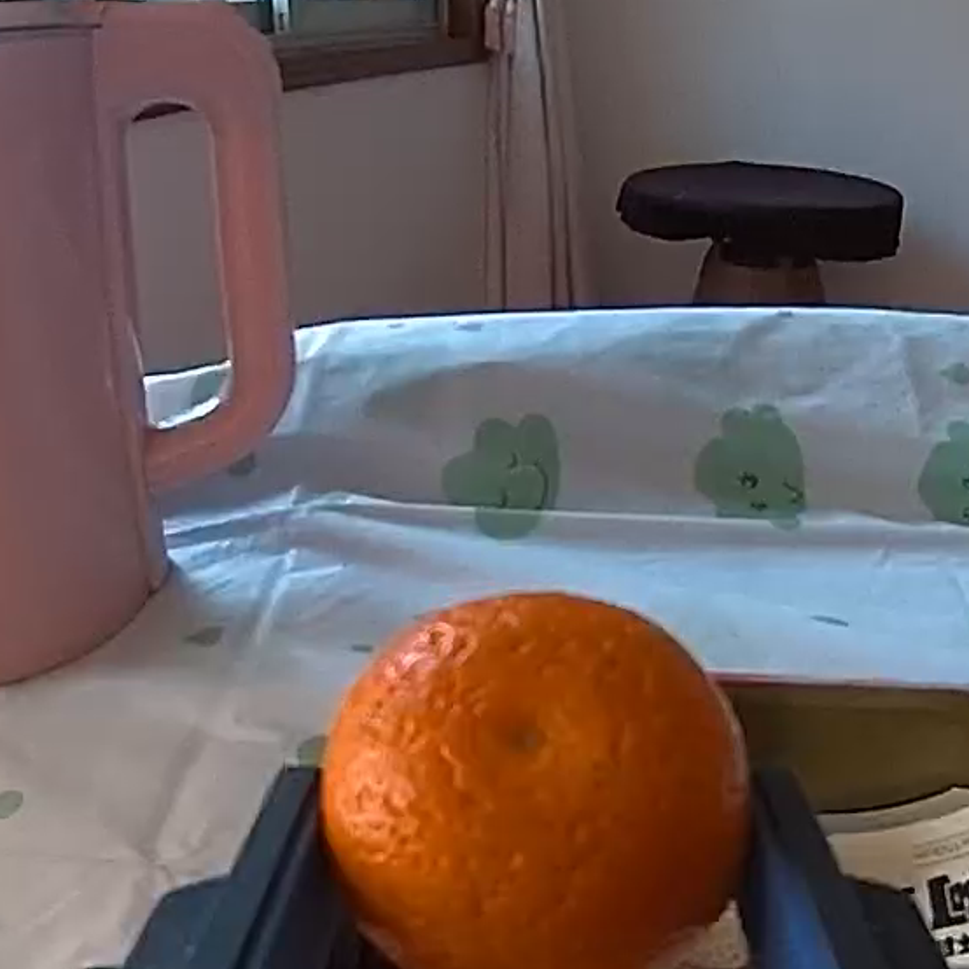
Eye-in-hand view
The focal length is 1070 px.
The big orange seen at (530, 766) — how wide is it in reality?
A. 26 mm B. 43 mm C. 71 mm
B
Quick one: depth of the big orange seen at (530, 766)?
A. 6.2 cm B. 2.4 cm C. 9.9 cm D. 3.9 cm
C
